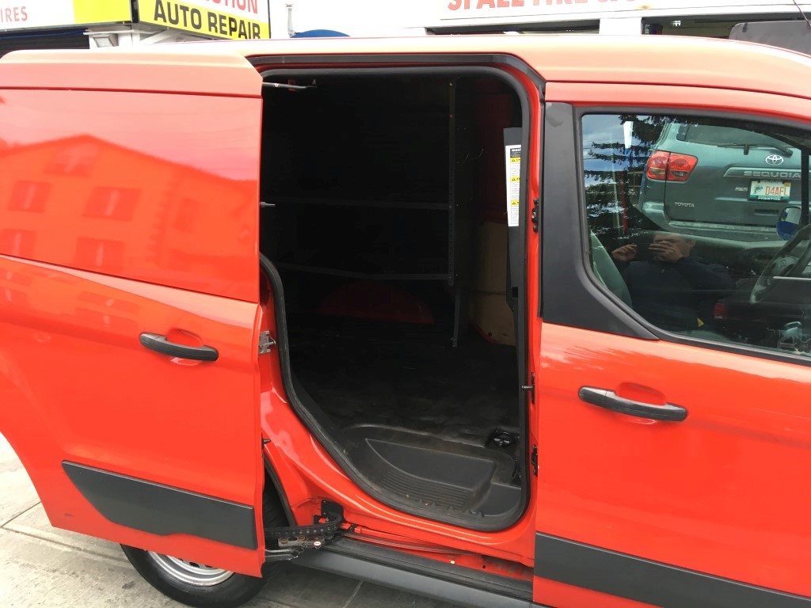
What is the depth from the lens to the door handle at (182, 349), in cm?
177.4
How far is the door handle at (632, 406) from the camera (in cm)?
156.7
